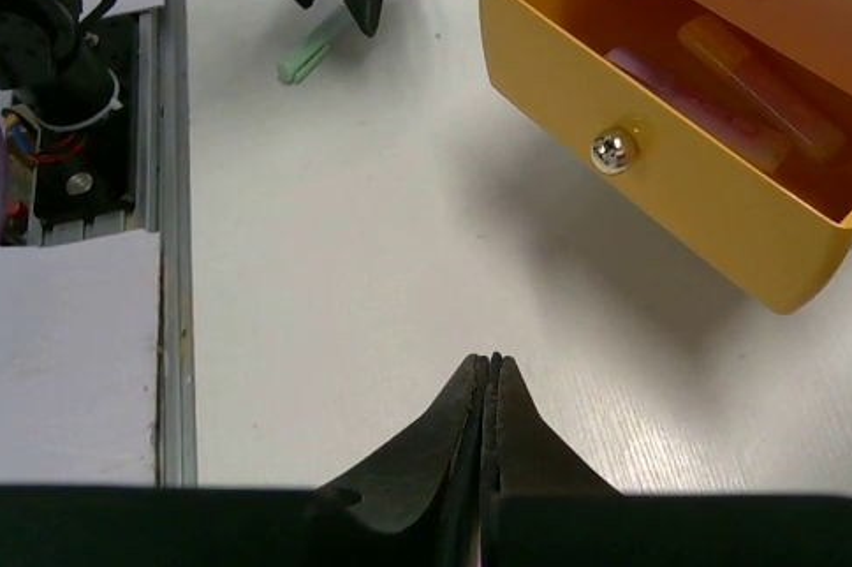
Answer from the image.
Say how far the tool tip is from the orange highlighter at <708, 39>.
31.8 cm
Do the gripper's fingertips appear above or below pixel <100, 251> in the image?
below
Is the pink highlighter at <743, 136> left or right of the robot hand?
right
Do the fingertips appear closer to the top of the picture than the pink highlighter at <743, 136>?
no
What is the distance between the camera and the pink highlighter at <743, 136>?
37.5 cm
